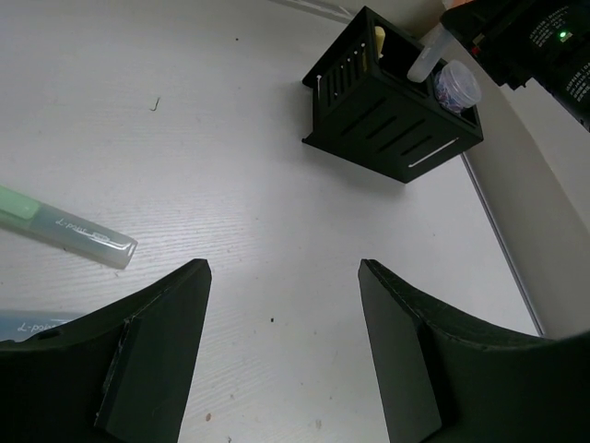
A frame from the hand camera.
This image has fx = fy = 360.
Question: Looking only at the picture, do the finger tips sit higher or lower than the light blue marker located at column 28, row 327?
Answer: higher

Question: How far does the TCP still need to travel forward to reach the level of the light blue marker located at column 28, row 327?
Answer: 0.7 inches

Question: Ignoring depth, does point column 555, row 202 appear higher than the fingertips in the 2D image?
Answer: yes

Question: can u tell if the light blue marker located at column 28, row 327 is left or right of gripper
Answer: left

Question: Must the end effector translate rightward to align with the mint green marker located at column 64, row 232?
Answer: no

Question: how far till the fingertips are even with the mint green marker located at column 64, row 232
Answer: 3.4 inches

